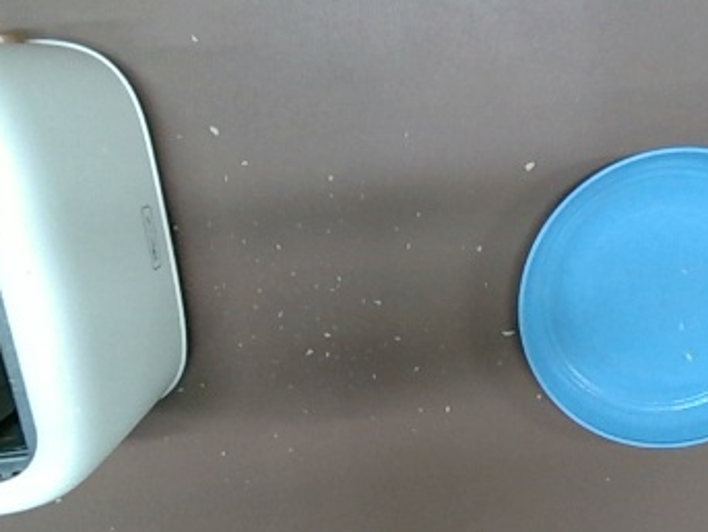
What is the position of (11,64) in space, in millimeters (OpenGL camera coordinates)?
(-156, 93, -394)

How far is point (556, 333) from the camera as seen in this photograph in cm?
50.8

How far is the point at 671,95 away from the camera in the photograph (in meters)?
0.476

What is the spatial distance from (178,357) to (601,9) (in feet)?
1.110

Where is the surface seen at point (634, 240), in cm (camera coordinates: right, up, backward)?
(17.9, 1.6, -49.2)

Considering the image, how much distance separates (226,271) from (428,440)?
0.585 feet

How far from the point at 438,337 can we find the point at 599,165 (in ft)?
0.501

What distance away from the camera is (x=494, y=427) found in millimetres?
542

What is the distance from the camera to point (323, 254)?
0.524 metres

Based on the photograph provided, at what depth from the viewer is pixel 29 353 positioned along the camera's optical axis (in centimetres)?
38.2

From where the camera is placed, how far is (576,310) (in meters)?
0.507

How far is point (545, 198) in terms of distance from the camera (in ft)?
1.640

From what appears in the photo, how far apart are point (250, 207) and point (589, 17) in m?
0.240

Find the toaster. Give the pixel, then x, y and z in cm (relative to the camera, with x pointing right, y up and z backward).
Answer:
[38, 201], at (-13.8, 2.8, -37.6)

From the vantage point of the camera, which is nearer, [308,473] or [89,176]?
[89,176]

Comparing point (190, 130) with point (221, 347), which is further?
point (221, 347)

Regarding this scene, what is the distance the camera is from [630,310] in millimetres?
504
